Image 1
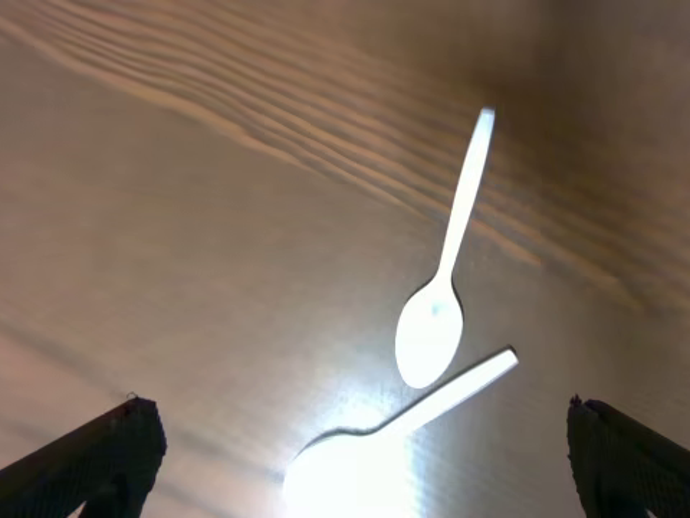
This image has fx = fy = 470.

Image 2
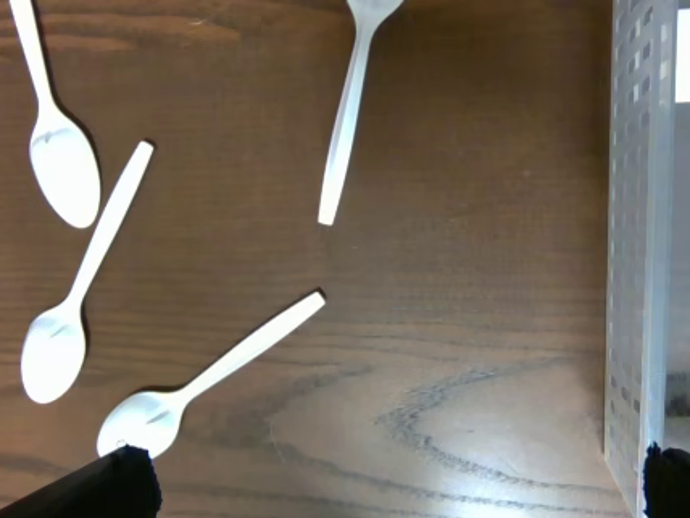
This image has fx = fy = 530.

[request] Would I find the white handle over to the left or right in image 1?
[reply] Right
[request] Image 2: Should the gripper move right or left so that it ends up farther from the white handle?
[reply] Right
